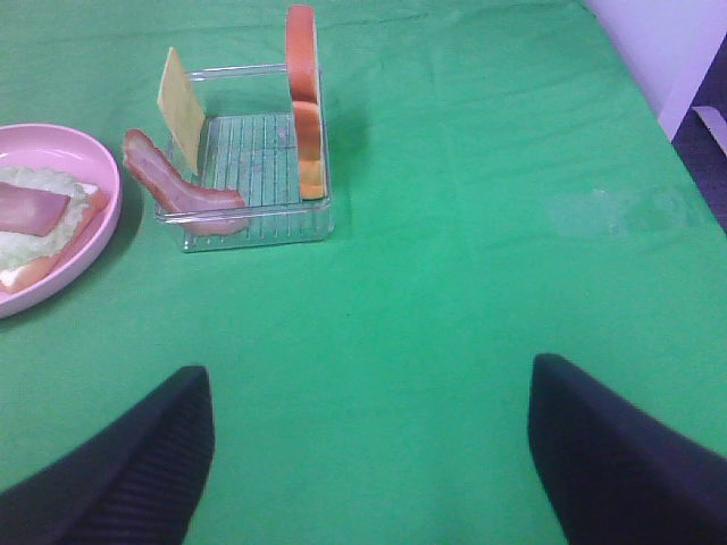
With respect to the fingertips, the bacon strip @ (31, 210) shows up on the left side of the frame.
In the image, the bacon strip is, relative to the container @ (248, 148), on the left.
